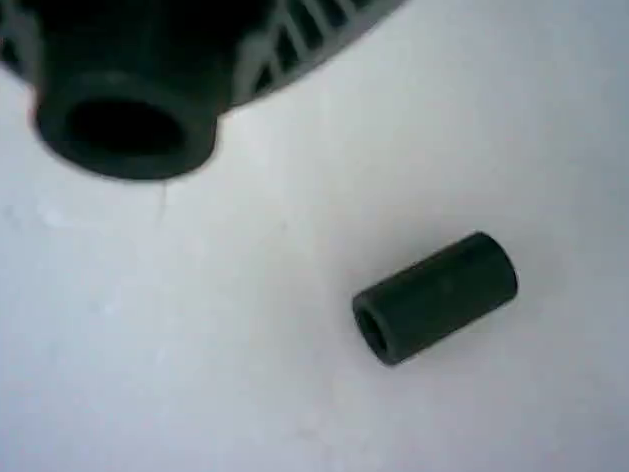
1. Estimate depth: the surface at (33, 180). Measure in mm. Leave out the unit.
256
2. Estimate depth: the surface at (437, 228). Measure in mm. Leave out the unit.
233
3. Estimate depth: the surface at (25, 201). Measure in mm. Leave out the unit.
258
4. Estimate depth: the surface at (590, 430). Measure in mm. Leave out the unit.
233
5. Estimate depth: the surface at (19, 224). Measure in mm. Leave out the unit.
259
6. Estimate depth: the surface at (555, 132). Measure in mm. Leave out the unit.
223
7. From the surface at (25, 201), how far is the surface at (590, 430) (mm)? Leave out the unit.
328
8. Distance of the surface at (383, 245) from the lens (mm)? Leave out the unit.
237
